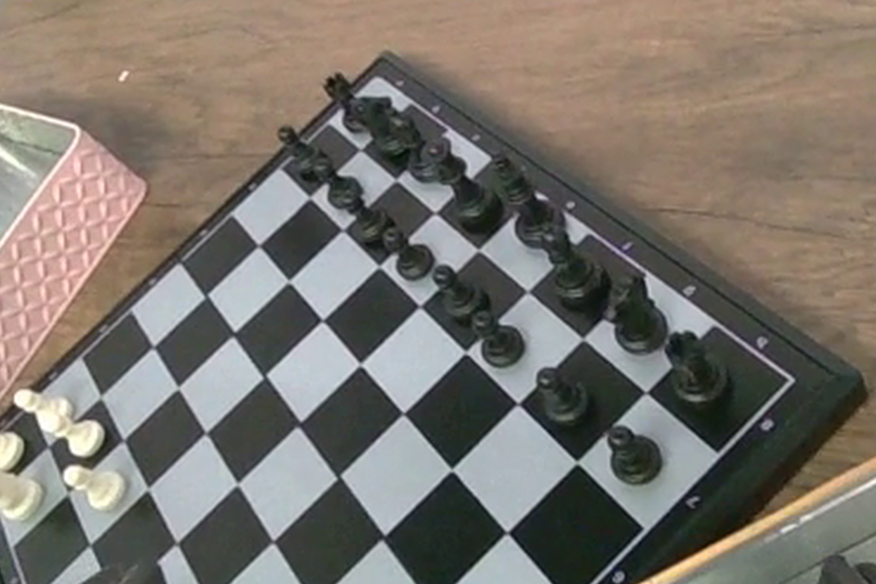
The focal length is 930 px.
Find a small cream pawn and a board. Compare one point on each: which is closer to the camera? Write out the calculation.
Small cream pawn: pixel (103, 487), depth ≈ 36.7 cm
Board: pixel (366, 513), depth ≈ 32.0 cm
Depths: 32.0 < 36.7
Closer to the camera: board
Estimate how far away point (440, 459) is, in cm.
31.9
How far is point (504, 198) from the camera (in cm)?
36.8
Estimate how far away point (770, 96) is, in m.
0.361
